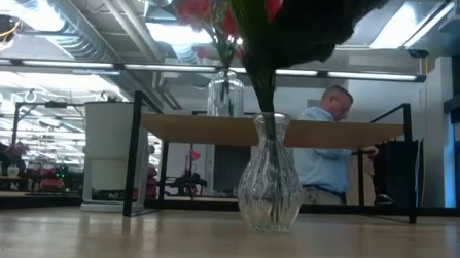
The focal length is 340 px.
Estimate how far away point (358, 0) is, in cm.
22.7
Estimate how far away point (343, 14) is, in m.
0.23
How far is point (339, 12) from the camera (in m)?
0.24
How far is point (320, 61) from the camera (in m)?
0.37
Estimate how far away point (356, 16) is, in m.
0.28
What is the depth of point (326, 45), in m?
0.38
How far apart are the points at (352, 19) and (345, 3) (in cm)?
6.8
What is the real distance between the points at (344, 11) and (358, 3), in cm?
1.5
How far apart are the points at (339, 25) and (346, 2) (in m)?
0.10
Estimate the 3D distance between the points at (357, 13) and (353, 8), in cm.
4.6
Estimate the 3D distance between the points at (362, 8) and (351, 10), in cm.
5.9
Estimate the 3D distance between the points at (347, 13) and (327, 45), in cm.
13.6
